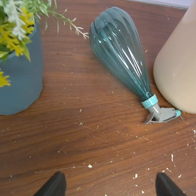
Operator: What's the distance to the teal spray bottle at pixel (119, 56) from the camera position in centimetres?
Robot: 24 cm
Operator: Relative to my fingertips, how far to the side is the teal spray bottle at pixel (119, 56) in centimetres?
Robot: 2 cm right
Operator: Homework: in the wrist camera image, how far above or below the gripper axis is the teal spray bottle at pixel (119, 56) in centimetres?
Robot: 5 cm up
